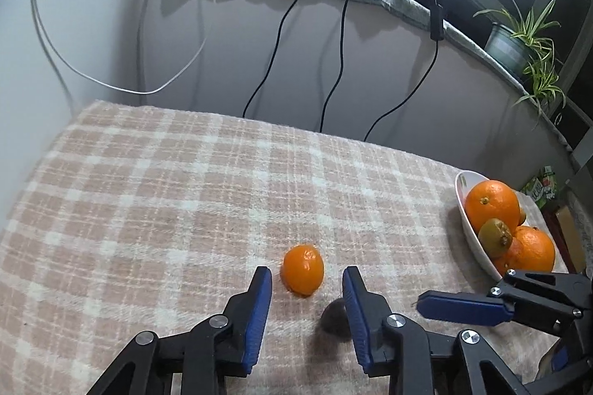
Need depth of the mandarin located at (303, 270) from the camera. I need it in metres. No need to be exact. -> About 0.14m.
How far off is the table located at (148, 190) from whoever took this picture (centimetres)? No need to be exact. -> Estimated at 15cm.
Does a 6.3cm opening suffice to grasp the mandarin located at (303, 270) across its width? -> Yes
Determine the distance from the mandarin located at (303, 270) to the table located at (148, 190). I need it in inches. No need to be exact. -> Straight line: 5in.
